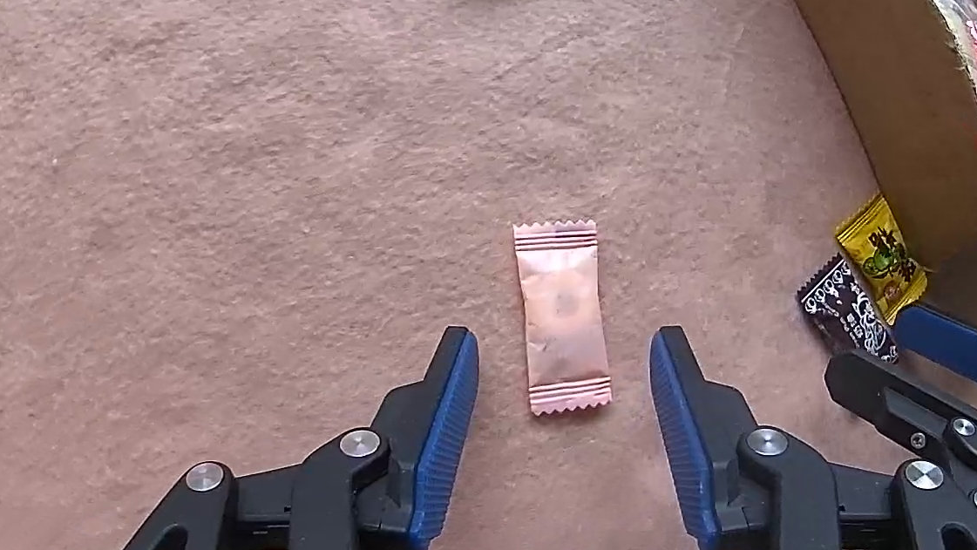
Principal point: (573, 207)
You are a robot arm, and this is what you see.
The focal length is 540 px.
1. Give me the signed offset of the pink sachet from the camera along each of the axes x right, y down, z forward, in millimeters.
(-1, 30, 135)
